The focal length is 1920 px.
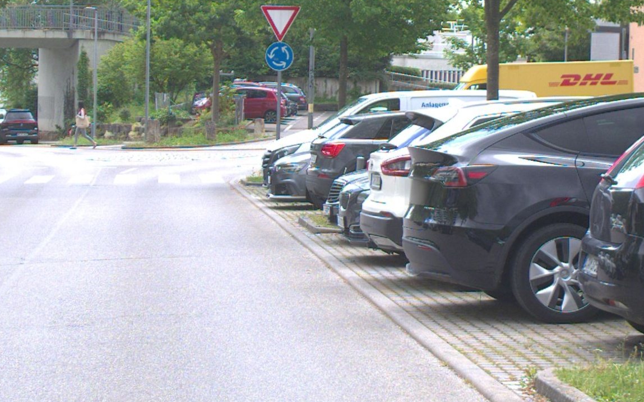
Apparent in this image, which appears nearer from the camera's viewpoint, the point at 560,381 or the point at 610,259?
the point at 560,381

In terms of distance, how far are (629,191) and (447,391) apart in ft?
6.55

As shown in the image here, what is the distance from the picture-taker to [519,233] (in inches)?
528

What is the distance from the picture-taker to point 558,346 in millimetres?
12512

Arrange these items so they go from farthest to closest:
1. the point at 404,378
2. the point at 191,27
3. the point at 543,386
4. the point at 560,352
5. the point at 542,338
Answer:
the point at 191,27, the point at 542,338, the point at 560,352, the point at 404,378, the point at 543,386

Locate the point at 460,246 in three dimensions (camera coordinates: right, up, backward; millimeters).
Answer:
(975, -315, -13608)

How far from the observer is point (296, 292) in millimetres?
16557

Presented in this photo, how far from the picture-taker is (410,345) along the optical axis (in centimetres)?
1290

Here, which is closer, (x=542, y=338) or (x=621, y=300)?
(x=621, y=300)

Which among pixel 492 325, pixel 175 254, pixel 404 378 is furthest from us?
pixel 175 254

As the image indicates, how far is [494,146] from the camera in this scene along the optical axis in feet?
44.5

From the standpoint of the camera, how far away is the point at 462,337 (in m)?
12.9

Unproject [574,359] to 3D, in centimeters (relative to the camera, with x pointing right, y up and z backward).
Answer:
(154, -96, -1182)

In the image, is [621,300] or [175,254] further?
[175,254]

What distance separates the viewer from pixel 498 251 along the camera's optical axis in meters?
13.6

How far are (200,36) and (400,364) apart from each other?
6187 centimetres

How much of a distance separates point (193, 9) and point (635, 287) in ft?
216

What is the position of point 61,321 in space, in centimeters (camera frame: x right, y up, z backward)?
(-195, -90, -1439)

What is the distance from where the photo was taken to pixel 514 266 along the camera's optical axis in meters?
13.4

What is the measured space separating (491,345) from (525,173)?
1457mm

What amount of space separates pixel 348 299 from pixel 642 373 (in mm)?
5910

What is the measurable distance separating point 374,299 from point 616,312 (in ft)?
14.6

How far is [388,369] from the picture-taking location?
1163cm
